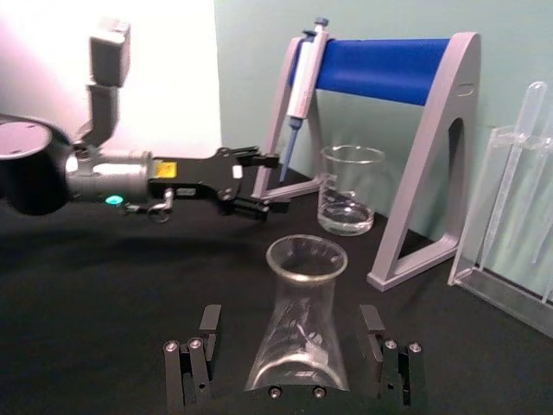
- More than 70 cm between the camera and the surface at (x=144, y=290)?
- Nope
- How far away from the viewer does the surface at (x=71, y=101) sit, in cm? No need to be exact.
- Around 91 cm
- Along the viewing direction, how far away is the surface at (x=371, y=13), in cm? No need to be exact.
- Around 52 cm
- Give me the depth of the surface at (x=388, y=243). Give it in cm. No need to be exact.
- Around 39 cm
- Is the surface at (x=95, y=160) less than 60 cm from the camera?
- Yep
